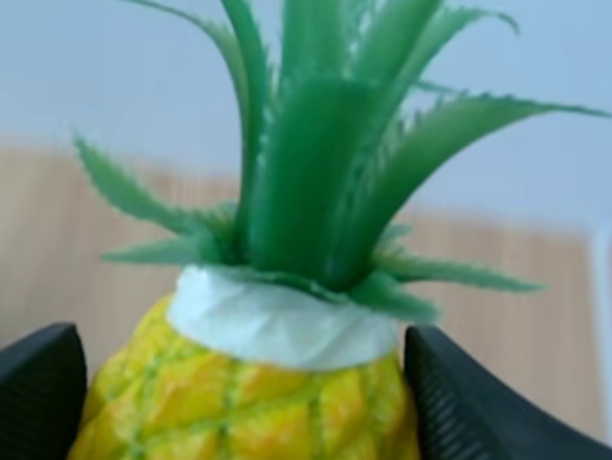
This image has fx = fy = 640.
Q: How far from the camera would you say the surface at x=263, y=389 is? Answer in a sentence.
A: The z-distance from the camera to the surface at x=263, y=389 is 0.094 meters.
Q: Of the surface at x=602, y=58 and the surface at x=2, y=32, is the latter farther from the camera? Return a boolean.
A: true
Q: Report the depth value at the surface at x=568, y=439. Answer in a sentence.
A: The estimated depth of the surface at x=568, y=439 from the camera is 0.079 meters.
